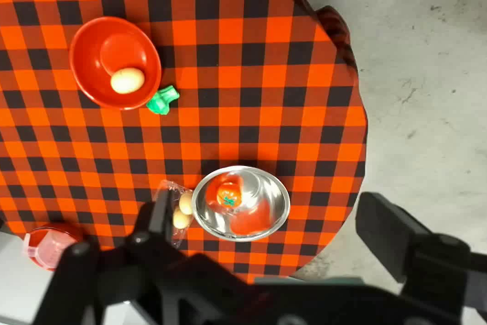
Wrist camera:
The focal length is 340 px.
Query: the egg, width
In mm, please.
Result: 63
